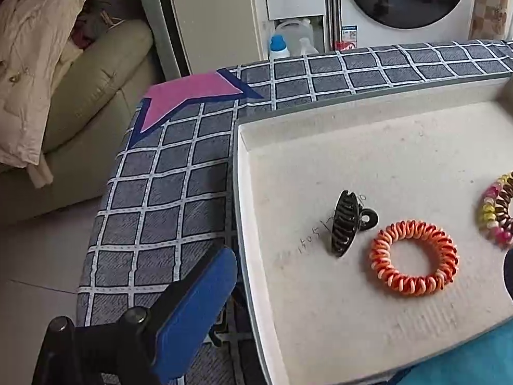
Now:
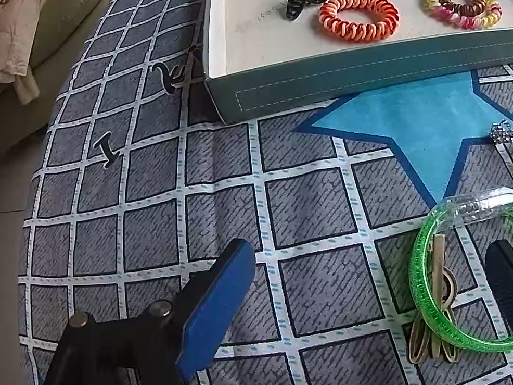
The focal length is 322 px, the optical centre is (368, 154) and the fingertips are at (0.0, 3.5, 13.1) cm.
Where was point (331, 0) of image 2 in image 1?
[381, 233]
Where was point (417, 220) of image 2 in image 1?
out of view
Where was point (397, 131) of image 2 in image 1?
out of view
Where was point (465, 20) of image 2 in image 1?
out of view
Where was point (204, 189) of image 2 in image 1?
out of view
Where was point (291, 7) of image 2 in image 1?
[337, 243]
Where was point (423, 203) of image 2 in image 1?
out of view
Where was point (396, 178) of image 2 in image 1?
out of view
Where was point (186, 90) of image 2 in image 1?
[235, 348]
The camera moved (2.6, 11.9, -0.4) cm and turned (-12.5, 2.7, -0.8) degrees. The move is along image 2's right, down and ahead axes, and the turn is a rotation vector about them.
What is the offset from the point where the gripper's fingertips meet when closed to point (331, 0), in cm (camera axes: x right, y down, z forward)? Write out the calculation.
Same point in image 1: (381, 233)
Lens distortion: too large to triangulate
Depth by eye: about 21.3 cm
Right of the camera: about -2.7 cm
Down from the camera: about -11.2 cm
Offset = (right, down, depth) - fingertips = (-2.7, -11.2, 21.3) - (0.0, 3.5, 13.1) = (-2.7, -14.7, 8.2) cm
Between the fingers? no
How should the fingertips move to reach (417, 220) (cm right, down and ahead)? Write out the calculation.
Same point in image 1: out of view, so can't triangulate
Depth by eye: about 14.4 cm
Right of the camera = (x - centre x) * depth / focal length = (417 - 368) * 14.4 / 322 = 2.2 cm
Down from the camera = (y - centre y) * depth / focal length = (220 - 154) * 14.4 / 322 = 3.0 cm
Offset = (right, down, depth) - fingertips = (2.2, 3.0, 14.4) - (0.0, 3.5, 13.1) = (2.2, -0.5, 1.3) cm
Between the fingers? maybe
